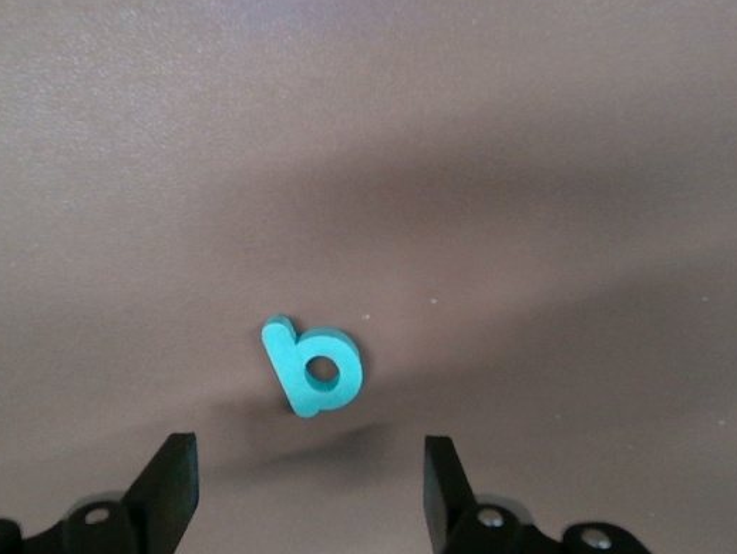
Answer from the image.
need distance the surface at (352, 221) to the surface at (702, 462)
14.0 cm

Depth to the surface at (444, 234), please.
16.3 cm

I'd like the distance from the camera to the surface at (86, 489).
18.1 cm

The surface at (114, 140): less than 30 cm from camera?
yes

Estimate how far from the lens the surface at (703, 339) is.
17.4 cm

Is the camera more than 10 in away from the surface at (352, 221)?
no

